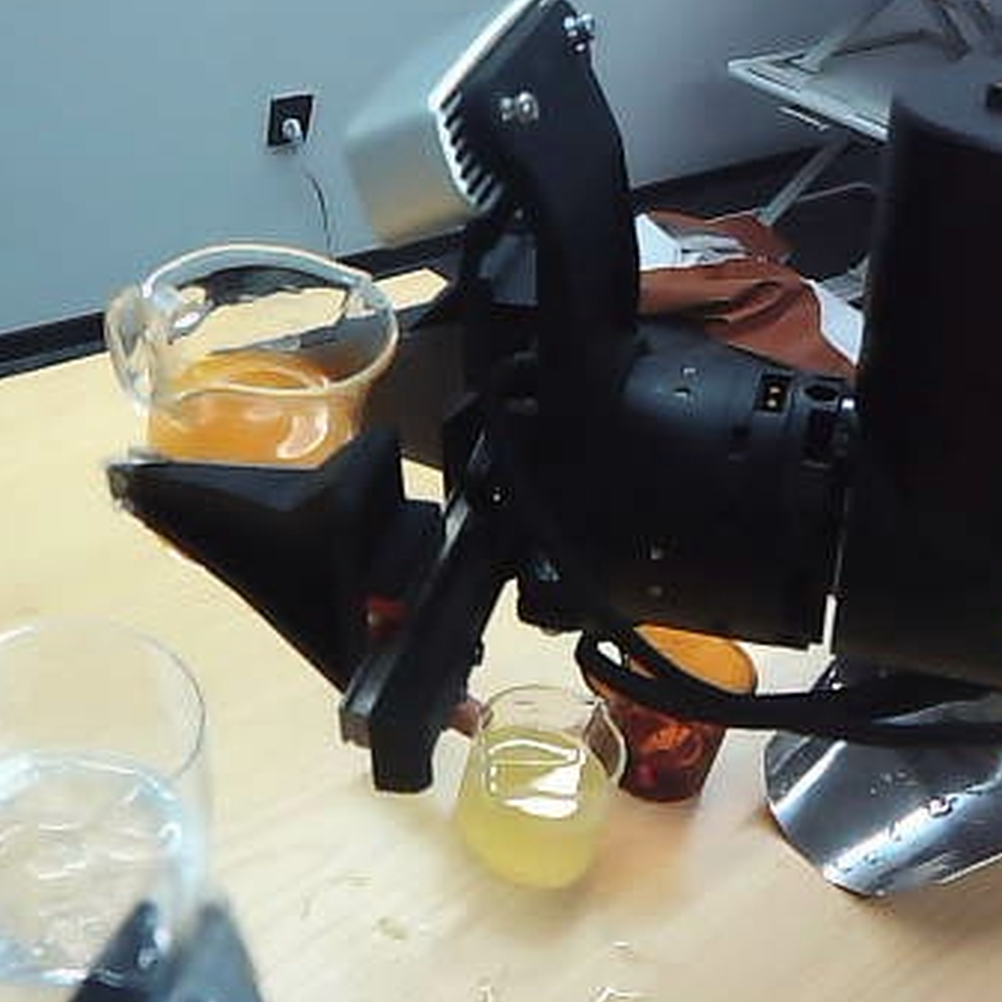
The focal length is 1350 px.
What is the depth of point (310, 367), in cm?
31.5
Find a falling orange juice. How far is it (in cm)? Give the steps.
Pixel: (260, 408)
Edges: (155, 400), (353, 413)
Apparent size = sqrt((353 - 155)^2 + (413 - 400)^2) = 198 px
Physical size: about 4.8 cm
Distance from the camera = focal length * physical size / apparent size = 1350 * 4.8 / 198 = 32.7 cm
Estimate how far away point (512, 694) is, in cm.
57.5
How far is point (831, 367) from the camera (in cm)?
261.1
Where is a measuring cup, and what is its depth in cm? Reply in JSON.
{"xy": [248, 349], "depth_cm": 31.6}
